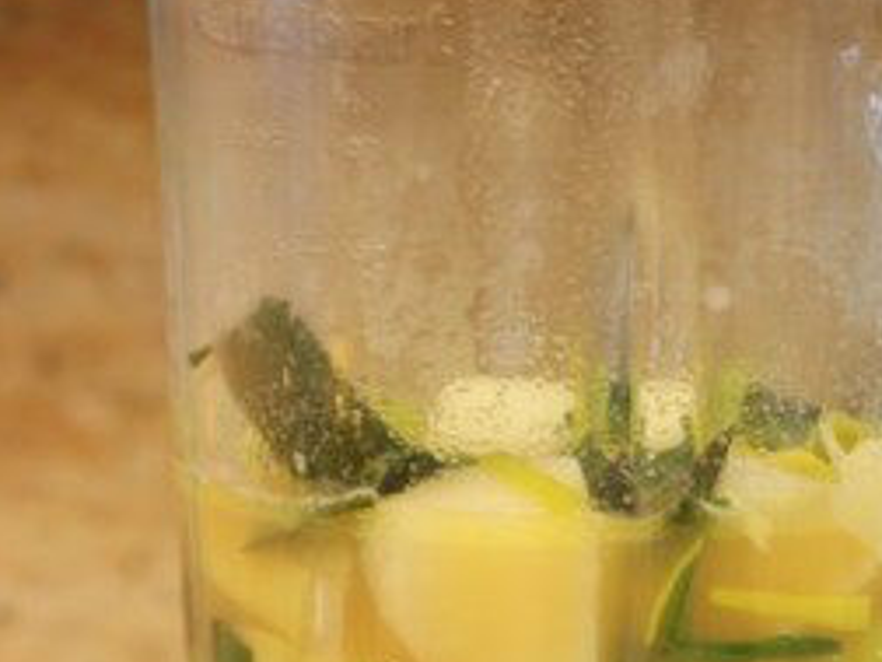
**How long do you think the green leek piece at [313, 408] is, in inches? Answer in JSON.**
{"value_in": 1.6}

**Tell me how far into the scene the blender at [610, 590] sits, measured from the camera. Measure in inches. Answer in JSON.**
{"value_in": 32.4}

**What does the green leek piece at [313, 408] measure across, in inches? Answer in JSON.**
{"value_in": 0.7}

